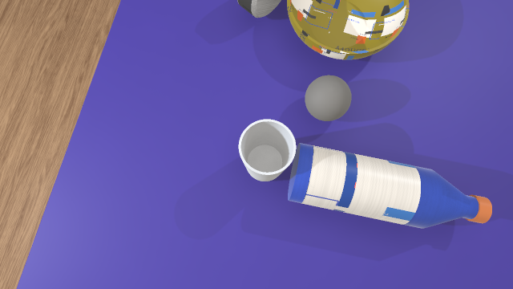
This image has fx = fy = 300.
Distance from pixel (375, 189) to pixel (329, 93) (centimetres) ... 12.0 cm
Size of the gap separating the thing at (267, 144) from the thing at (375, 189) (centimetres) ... 0.7 cm
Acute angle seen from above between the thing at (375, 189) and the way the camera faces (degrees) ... 79°
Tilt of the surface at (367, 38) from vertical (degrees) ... 60°
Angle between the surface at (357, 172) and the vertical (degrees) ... 80°
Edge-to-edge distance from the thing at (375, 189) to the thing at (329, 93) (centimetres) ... 4.0 cm
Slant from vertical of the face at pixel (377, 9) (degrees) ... 52°
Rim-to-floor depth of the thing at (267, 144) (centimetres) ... 7.9 cm
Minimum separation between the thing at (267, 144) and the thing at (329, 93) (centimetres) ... 5.6 cm
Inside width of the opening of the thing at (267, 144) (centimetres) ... 5.5 cm
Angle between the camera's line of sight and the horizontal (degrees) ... 75°
